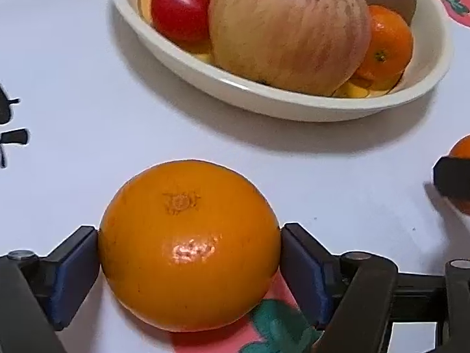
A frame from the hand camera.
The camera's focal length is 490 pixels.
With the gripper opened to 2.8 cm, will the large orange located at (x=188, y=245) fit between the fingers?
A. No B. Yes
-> A.
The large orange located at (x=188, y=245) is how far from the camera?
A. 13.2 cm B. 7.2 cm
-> A.
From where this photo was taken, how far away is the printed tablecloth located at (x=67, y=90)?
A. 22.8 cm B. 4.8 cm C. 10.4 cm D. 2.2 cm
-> A.
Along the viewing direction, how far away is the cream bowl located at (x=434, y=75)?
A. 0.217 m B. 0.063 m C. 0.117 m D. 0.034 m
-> A.
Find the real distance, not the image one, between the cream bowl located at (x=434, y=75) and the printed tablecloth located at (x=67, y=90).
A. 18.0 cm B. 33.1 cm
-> A.
